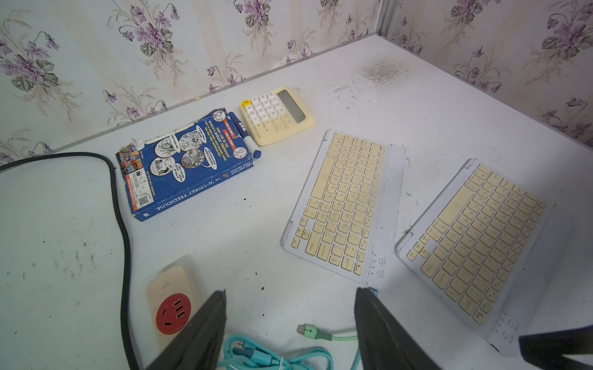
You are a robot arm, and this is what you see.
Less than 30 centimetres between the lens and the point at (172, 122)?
No
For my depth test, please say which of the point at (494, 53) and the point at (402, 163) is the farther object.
point at (494, 53)
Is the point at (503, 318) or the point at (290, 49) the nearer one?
point at (503, 318)
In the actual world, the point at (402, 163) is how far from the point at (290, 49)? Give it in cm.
43.8
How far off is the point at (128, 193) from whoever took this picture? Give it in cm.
31.4
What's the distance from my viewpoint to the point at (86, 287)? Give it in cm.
27.1
